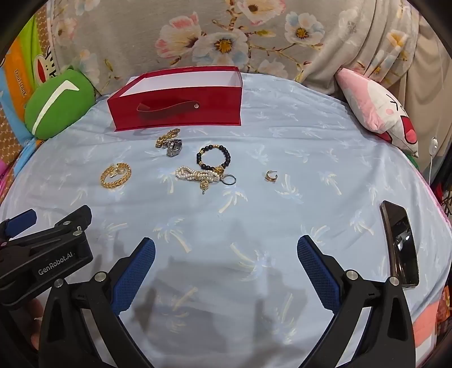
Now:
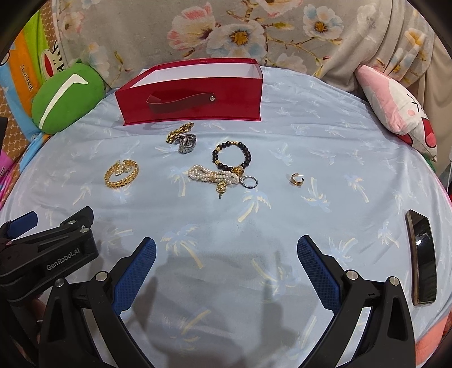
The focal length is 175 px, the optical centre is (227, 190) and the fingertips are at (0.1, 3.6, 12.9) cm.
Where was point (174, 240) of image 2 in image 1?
[164, 230]
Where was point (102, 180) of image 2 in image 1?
[98, 181]
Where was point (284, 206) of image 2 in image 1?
[260, 199]
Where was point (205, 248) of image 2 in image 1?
[191, 236]
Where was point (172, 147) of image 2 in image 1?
[161, 151]
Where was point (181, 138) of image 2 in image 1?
[169, 143]
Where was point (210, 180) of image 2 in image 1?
[195, 179]
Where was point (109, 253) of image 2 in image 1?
[107, 245]
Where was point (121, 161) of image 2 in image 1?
[115, 164]
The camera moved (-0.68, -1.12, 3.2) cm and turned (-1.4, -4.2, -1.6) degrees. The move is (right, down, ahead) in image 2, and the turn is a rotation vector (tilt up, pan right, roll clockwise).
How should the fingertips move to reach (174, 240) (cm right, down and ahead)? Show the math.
In image 1: (164, 230)
Lens distortion: small
Without the rotation = (164, 230) rotated by (1.4, 4.2, 1.6) degrees = (177, 223)
Shift in y = 223 - 240 = -17 px
Pixels from centre = 223 - 190 = 33 px
Depth = (focal length * move down - pixels from centre * move ahead) / shift = (175 * (-1.12) - 33 * 3.2) / (-17) = (-196 - 105.6) / (-17) = -301.6 / (-17) = 17.7 cm
Right of the camera ~ -5.7 cm
Down from the camera ~ 5.4 cm
Offset = (right, down, depth) - fingertips = (-5.7, 5.4, 17.7) - (0.1, 3.6, 12.9) = (-5.8, 1.8, 4.8) cm
If I closed now, would that point be between the fingertips? no
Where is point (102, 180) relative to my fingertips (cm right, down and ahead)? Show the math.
In image 1: (98, 181)
Lens distortion: too large to triangulate
Depth ~ 23.3 cm
Right of the camera ~ -20.2 cm
Down from the camera ~ -1.7 cm
Offset = (right, down, depth) - fingertips = (-20.2, -1.7, 23.3) - (0.1, 3.6, 12.9) = (-20.3, -5.3, 10.4) cm
If I closed now, would that point be between the fingertips? no
